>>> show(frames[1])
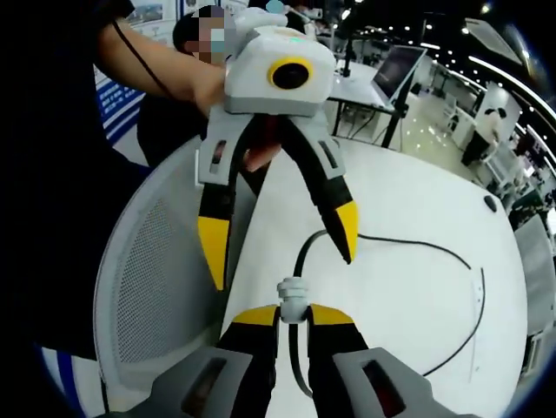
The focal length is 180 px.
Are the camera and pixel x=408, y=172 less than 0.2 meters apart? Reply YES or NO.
NO
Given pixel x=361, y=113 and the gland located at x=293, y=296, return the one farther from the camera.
pixel x=361, y=113
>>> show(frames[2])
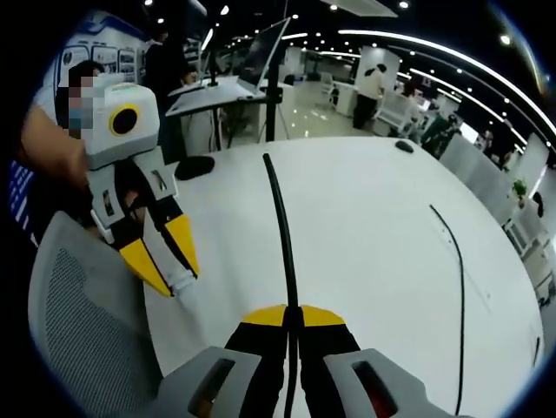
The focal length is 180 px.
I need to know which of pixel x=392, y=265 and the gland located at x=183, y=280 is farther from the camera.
pixel x=392, y=265
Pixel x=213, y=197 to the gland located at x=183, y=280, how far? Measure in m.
0.255 meters
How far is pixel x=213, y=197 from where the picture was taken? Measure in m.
0.340 meters
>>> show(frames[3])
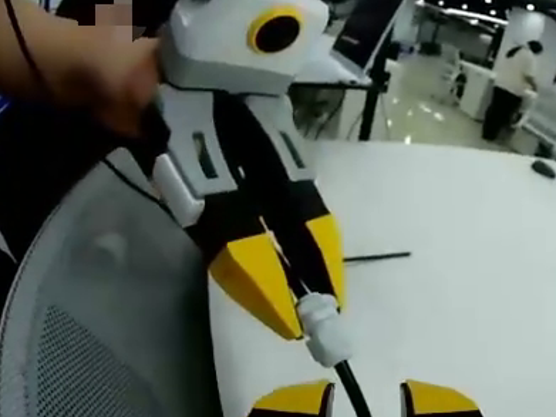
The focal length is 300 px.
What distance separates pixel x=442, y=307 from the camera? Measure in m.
0.318 meters
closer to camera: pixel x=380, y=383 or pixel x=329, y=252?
pixel x=329, y=252
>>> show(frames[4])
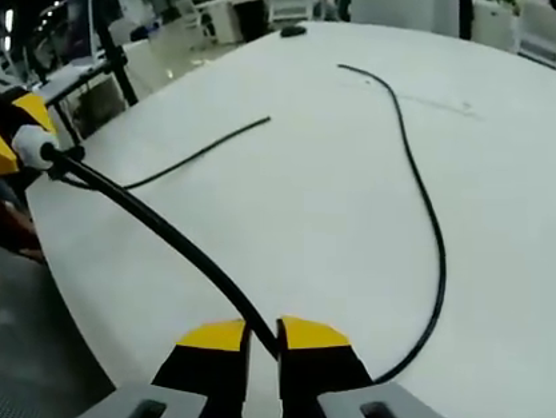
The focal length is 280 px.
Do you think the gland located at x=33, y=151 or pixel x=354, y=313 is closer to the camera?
the gland located at x=33, y=151
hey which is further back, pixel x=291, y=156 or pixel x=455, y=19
pixel x=455, y=19
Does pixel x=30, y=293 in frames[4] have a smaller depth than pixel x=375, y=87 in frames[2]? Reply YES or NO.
YES
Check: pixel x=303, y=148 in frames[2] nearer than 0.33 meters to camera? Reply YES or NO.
NO
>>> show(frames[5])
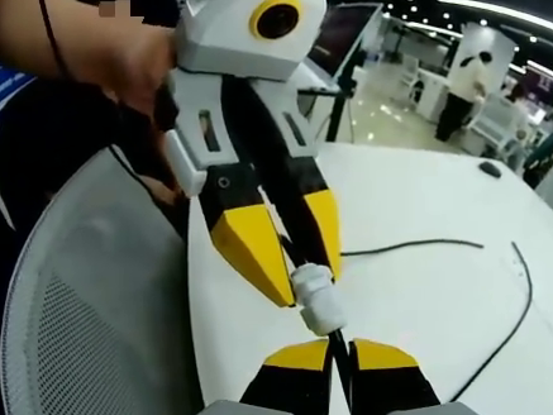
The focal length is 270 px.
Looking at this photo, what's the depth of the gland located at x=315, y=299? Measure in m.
0.114 meters
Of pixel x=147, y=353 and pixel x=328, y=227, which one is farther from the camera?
pixel x=147, y=353
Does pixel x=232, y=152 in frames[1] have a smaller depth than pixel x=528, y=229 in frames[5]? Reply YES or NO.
YES
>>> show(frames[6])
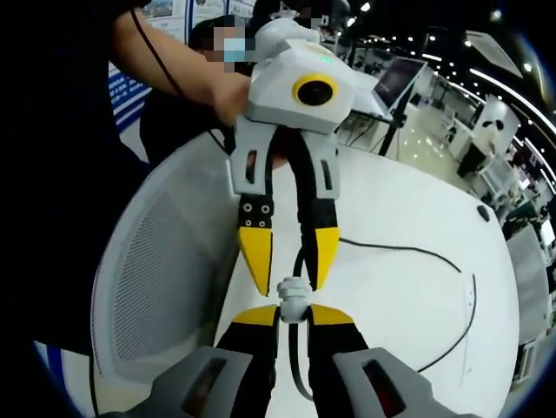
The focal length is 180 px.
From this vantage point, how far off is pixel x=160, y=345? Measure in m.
0.172 meters
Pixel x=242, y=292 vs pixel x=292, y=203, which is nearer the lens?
pixel x=242, y=292
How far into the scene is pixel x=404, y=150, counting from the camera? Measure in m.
2.336 meters
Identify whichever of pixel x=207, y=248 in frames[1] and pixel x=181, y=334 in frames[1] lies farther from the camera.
pixel x=181, y=334 in frames[1]
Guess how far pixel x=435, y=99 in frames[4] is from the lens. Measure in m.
0.429 meters
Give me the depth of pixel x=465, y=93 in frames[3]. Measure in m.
3.525 meters
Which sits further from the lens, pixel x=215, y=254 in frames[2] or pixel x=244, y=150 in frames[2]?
pixel x=244, y=150 in frames[2]
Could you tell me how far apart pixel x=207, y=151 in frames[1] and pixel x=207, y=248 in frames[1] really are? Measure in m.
0.064 meters
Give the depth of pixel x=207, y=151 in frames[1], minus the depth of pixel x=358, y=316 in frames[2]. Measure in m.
-0.100 meters
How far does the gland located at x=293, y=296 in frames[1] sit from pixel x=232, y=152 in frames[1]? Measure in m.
0.104 meters
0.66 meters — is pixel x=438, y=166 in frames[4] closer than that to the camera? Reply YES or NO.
YES
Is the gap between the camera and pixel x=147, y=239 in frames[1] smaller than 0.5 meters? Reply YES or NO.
YES
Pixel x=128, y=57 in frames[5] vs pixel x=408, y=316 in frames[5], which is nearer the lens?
pixel x=128, y=57 in frames[5]
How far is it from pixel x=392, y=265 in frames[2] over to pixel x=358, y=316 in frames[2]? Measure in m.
0.113 meters
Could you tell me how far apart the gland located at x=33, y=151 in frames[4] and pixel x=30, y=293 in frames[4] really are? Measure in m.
0.287 meters
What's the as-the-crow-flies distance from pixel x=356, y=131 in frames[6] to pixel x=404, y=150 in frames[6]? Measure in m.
0.968 meters
